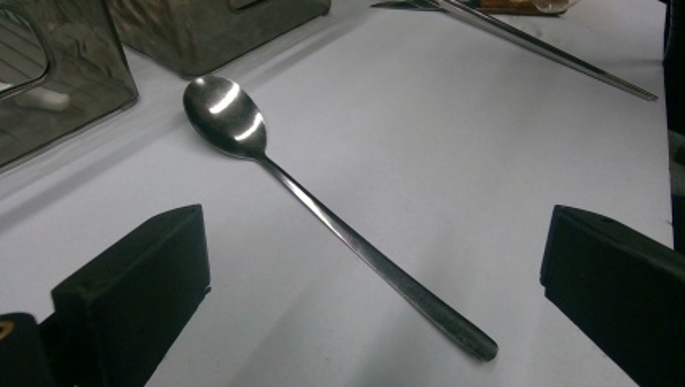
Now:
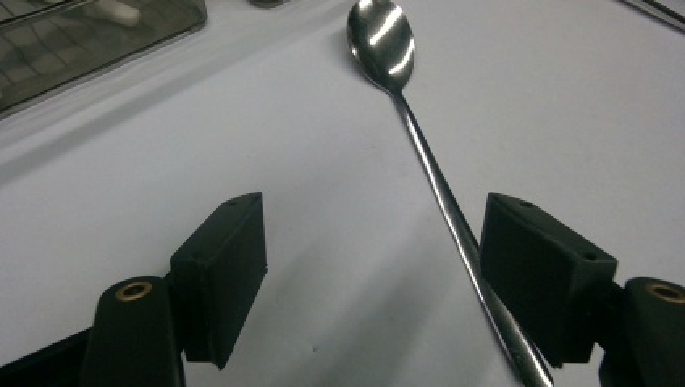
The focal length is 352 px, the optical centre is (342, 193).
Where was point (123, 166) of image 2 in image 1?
[54, 246]
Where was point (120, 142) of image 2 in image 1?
[51, 222]
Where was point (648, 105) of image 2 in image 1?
[544, 131]
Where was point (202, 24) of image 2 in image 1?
[134, 101]
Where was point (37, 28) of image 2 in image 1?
out of view
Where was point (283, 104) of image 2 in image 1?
[216, 166]
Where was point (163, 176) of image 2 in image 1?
[97, 250]
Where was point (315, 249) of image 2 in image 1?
[252, 301]
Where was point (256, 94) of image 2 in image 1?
[189, 160]
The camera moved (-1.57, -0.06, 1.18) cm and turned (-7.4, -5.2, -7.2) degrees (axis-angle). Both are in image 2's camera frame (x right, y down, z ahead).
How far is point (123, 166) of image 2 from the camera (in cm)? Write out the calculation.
Same point in image 1: (54, 246)
Lens distortion: small
Corrected for the turn = (54, 246) rotated by (7.4, 5.2, 7.2) degrees = (104, 166)
Disparity in x = 104 - 123 = -19 px
Pixels from centre = 104 - 342 = -238 px
Depth = (focal length * move right - pixels from centre * move ahead) / disparity = (352 * (-1.57) - (-238) * 1.18) / (-19) = (-552.64 - (-280.84)) / (-19) = -271.8 / (-19) = 14.3 cm
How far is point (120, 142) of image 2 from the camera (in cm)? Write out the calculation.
Same point in image 1: (51, 222)
Lens distortion: small
Corrected for the turn = (51, 222) rotated by (7.4, 5.2, 7.2) degrees = (102, 144)
Disparity in x = 102 - 120 = -18 px
Pixels from centre = 102 - 342 = -240 px
Depth = (focal length * move right - pixels from centre * move ahead) / disparity = (352 * (-1.57) - (-240) * 1.18) / (-18) = (-552.64 - (-283.2)) / (-18) = -269.44 / (-18) = 15.0 cm
